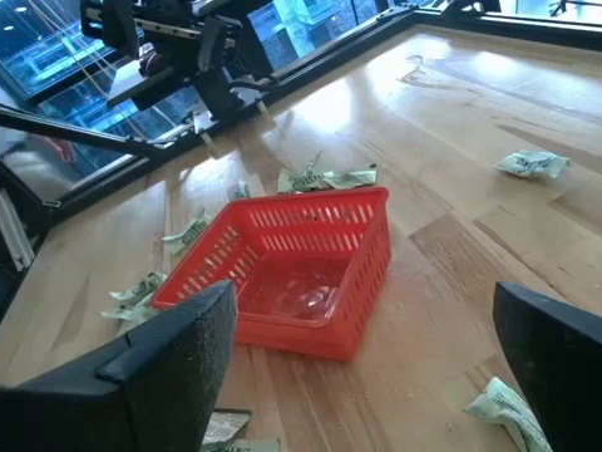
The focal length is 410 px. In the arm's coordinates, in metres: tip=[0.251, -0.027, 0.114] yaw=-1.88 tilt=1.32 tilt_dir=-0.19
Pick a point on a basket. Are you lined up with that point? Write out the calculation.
Basket: at (289, 269)
Spot straight below the gripper: below the picture
Offset right in the picture ≈ -0.107 m
Offset up in the picture ≈ 0.182 m
Picture right, in the arm's axes = (cos(yaw), sin(yaw)) = (cos(-1.88), sin(-1.88)) = (-0.304, -0.953)
Picture up, in the arm's axes = (-sin(yaw), cos(yaw)) = (0.953, -0.304)
Move = offset right · picture right + offset up · picture up = -0.107 · (-0.304, -0.953) + 0.182 · (0.953, -0.304) = (0.206, 0.047) m
New position = tip + move = (0.251, -0.027) + (0.206, 0.047) = (0.457, 0.020) m
Distance to move = √(0.206² + 0.047²) = 0.211 m
Lined up (within 0.02 m)? 0.211 ≥ 0.02, so no
